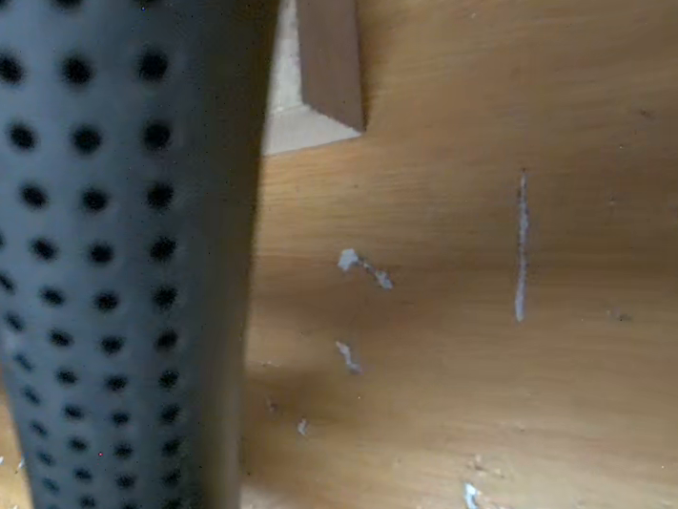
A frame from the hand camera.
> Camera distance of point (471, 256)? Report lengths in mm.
177
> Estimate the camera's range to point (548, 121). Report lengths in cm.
17.1
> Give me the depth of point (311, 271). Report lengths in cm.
19.2
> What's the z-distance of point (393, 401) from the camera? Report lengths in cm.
18.3
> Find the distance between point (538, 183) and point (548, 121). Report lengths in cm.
1.4
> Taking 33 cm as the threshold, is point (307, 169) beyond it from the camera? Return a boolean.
False
